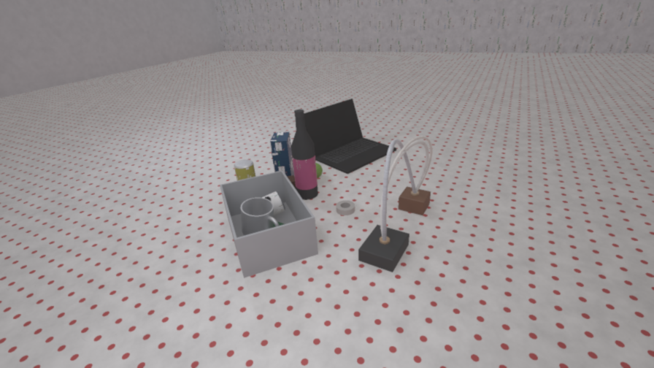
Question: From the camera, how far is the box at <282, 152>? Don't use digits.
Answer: one hundred eighteen centimetres

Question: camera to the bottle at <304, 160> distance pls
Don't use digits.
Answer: one hundred seven centimetres

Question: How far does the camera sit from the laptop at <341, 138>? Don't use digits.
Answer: one hundred fifty-one centimetres

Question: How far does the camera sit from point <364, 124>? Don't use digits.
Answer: one hundred seventy-nine centimetres

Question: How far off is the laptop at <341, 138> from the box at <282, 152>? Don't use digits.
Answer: forty-two centimetres

